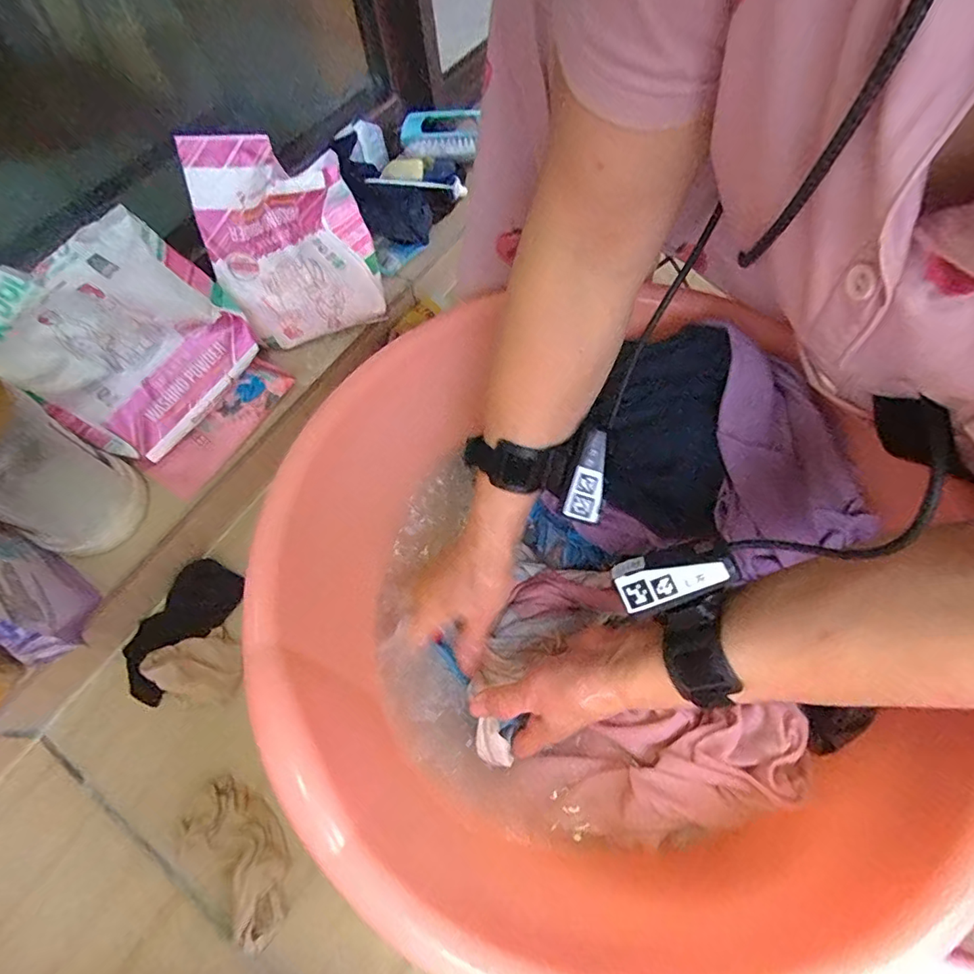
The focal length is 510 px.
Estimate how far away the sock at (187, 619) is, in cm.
51.2
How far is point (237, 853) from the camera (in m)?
0.408
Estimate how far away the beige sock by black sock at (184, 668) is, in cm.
48.5
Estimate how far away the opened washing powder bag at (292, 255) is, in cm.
55.3
